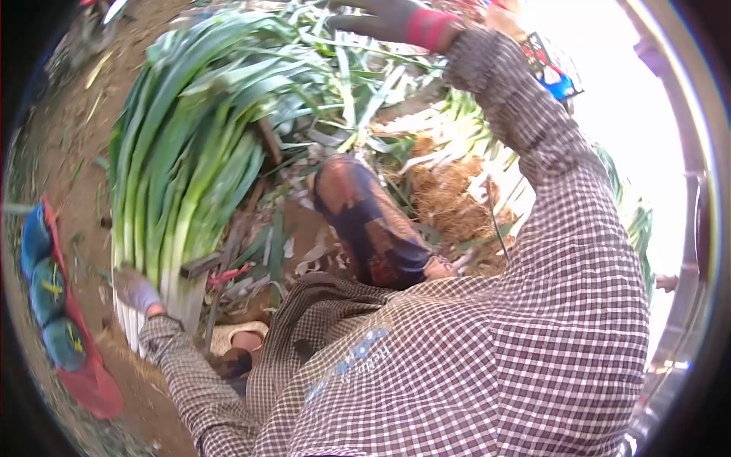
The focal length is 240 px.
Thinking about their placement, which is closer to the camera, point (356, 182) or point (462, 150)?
point (356, 182)

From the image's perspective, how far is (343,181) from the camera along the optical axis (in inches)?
13.97

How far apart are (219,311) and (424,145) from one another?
905mm

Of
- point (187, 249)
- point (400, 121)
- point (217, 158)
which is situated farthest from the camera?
point (400, 121)

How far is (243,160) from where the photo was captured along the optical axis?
1.386 feet

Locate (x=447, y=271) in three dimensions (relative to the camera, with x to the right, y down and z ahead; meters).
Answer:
(0.171, 0.078, 0.417)

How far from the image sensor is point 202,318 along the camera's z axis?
0.701 m

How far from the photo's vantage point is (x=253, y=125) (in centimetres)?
37.7

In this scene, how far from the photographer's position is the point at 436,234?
869mm

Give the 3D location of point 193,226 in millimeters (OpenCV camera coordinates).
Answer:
(-303, -7, 356)

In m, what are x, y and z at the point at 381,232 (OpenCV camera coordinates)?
(0.038, 0.003, 0.377)

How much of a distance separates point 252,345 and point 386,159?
2.526ft

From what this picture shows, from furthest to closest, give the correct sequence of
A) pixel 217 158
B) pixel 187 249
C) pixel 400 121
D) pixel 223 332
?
pixel 400 121, pixel 223 332, pixel 187 249, pixel 217 158

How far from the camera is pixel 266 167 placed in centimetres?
71.4

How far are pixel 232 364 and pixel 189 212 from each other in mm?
392

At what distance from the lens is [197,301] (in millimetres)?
493

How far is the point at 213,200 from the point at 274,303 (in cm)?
50.4

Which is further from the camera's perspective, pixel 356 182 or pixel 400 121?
pixel 400 121

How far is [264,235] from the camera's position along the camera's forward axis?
0.750 meters

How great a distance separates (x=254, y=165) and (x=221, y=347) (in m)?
0.621

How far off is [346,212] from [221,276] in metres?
0.421

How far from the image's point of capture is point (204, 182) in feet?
1.053
